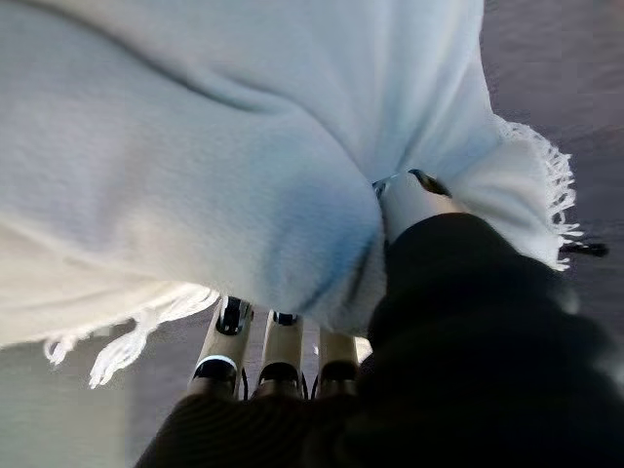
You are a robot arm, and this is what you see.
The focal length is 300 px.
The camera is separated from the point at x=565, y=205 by 58.9 centimetres.
